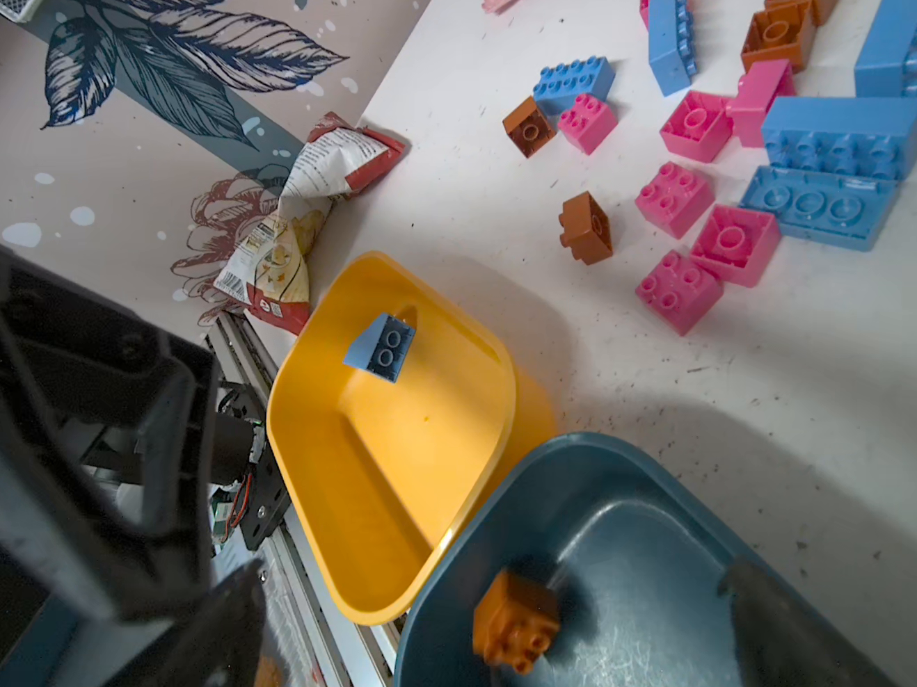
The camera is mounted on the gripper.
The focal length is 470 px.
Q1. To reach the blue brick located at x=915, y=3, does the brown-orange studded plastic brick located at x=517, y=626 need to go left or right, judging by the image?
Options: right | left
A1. right

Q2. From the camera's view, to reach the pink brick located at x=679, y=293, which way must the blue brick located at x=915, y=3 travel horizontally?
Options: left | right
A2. left

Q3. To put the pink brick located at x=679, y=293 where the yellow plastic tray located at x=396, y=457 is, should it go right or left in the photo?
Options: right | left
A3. left

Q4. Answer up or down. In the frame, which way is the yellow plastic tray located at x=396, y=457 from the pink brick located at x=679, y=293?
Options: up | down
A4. down

